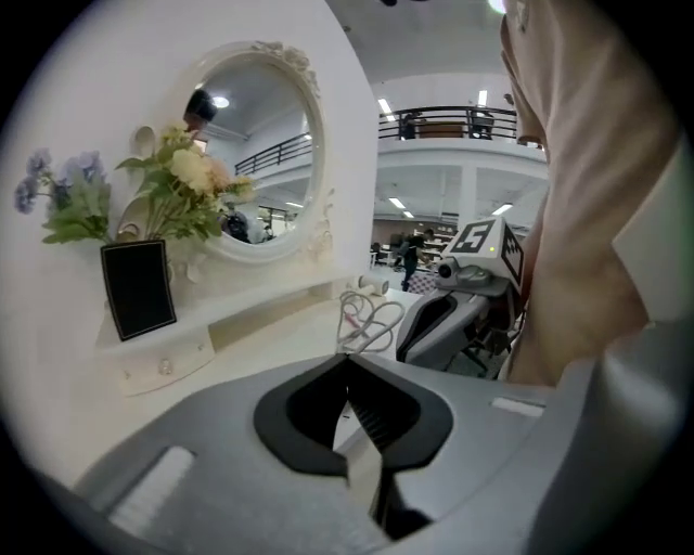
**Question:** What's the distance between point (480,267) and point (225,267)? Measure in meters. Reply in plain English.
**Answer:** The straight-line distance between point (480,267) and point (225,267) is 0.469 metres.

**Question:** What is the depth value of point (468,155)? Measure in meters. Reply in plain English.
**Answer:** From where the picture was taken, point (468,155) is about 2.404 metres away.

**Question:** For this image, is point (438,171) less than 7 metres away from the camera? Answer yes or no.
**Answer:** Yes.

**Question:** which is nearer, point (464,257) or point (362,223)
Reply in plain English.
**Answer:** In the comparison between point (464,257) and point (362,223), the closer to the camera is point (464,257).

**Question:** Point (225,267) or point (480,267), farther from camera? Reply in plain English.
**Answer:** Of point (225,267) and point (480,267), the one sitting further away is point (225,267).

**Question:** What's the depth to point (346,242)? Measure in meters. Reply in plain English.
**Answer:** Point (346,242) appears at a camera distance of 0.844 metres.

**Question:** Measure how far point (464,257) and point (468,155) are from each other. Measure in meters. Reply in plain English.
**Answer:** distance from point (464,257) to point (468,155) is roughly 4.055 metres

